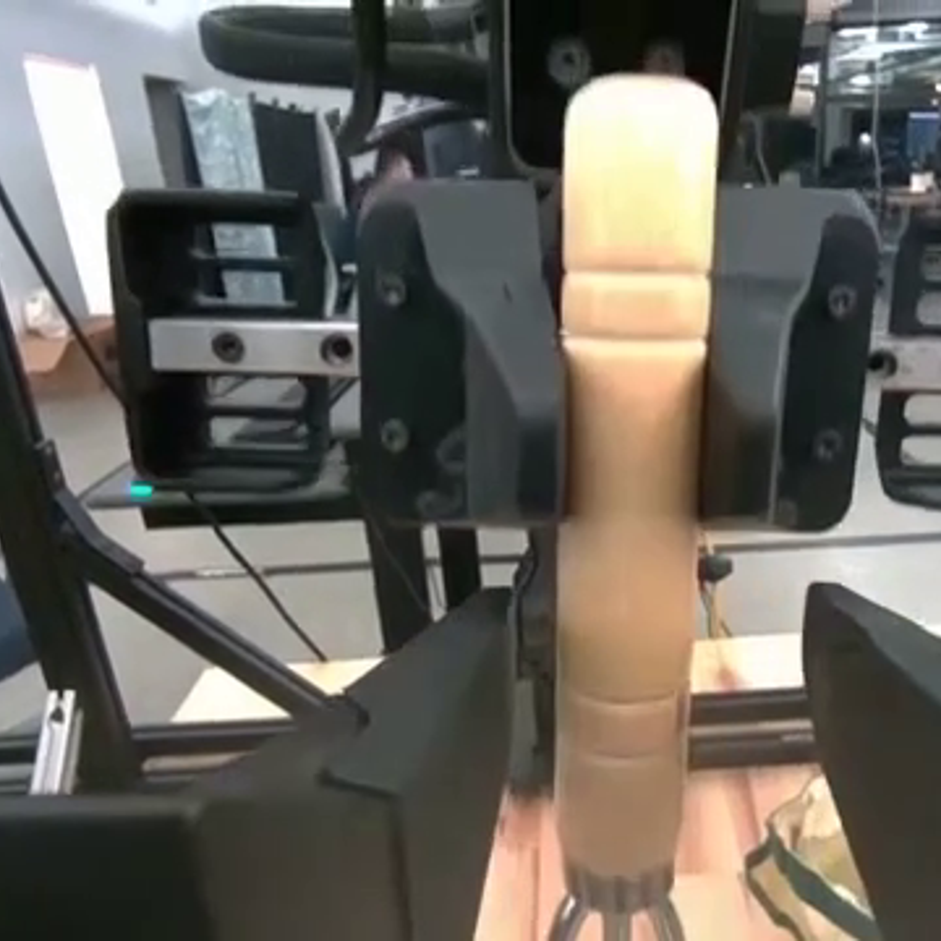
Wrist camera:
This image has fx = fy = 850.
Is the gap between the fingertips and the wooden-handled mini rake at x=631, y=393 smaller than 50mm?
Yes.

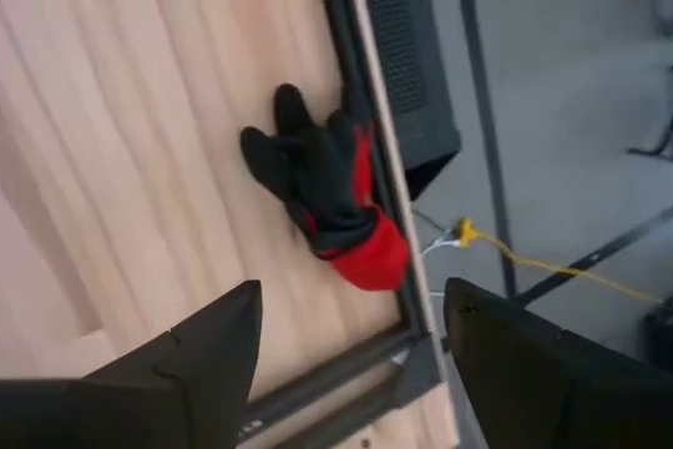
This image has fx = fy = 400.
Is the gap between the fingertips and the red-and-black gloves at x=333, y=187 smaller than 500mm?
Yes.

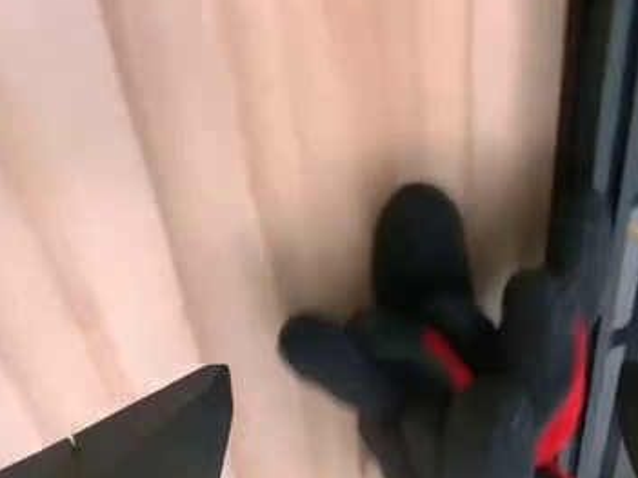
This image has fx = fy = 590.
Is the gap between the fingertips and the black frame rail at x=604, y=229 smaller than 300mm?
Yes.

